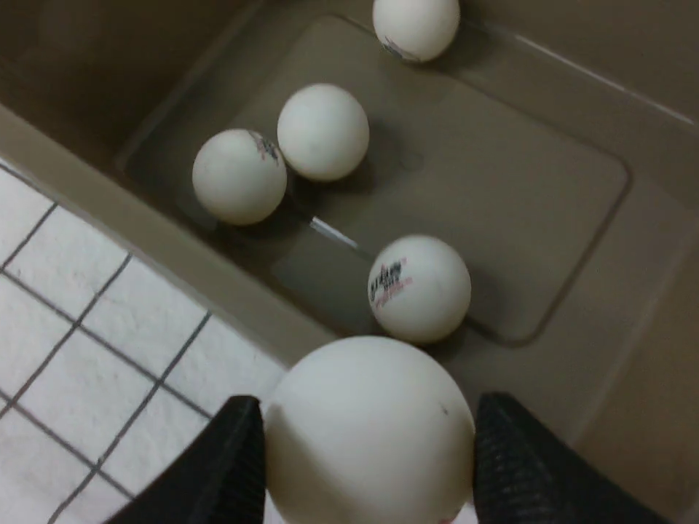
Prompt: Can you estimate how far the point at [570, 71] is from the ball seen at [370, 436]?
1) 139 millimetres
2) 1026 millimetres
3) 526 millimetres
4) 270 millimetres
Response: 4

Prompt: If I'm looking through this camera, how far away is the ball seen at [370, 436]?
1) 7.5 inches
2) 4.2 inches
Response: 2

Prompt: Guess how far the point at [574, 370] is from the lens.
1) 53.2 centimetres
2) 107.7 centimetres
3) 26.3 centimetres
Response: 3

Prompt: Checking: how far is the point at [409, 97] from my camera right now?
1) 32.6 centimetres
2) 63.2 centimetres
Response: 1

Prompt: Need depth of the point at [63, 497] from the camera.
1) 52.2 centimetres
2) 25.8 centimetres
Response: 2

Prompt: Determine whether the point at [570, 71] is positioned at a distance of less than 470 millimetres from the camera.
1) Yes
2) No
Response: 1

